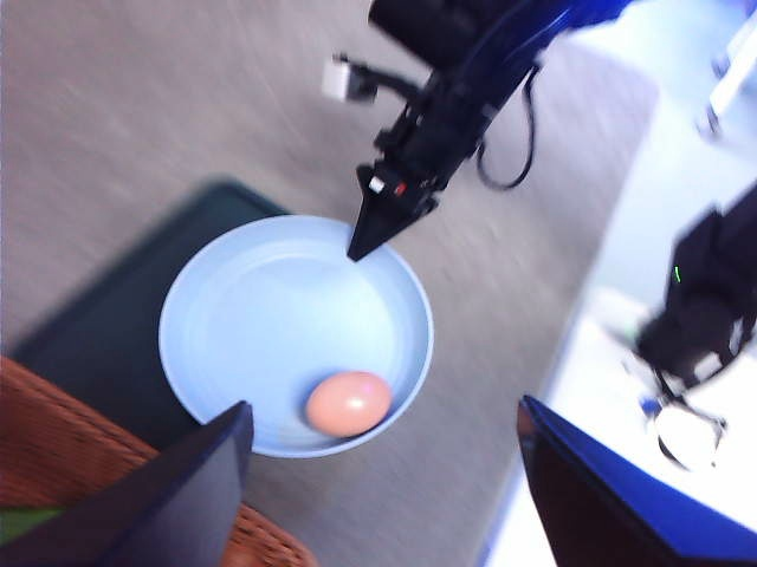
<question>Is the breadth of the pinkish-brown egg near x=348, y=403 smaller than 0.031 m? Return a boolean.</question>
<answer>false</answer>
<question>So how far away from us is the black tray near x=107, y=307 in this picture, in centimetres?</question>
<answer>46.1 cm</answer>
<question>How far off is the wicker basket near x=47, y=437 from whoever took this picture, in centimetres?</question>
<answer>36.5 cm</answer>
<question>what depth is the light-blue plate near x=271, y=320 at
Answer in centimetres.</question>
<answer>45.0 cm</answer>
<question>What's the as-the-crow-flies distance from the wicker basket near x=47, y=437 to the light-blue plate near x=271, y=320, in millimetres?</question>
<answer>173 mm</answer>
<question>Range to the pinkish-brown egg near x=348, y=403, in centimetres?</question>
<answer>37.8 cm</answer>
